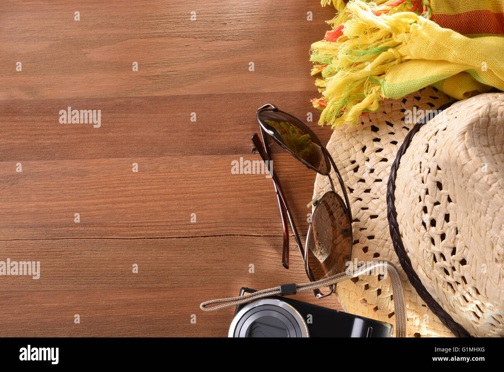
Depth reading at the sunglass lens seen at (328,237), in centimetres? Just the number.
27.8
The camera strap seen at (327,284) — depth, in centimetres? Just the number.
25.8
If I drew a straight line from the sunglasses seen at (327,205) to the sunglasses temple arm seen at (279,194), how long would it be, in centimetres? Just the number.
4.5
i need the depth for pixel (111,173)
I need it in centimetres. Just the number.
32.3
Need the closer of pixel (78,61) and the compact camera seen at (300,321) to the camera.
compact camera seen at (300,321)
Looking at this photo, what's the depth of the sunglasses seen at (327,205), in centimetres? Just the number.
27.5
